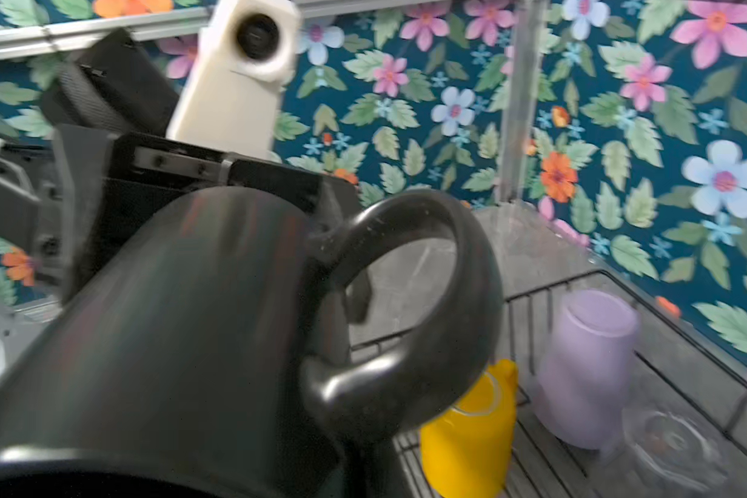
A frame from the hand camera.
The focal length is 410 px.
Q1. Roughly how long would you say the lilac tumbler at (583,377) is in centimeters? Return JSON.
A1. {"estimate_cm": 14.6}

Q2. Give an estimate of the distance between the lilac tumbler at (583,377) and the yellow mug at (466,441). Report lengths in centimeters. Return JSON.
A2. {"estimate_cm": 12.8}

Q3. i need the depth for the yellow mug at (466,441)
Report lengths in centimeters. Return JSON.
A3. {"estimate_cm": 33.4}

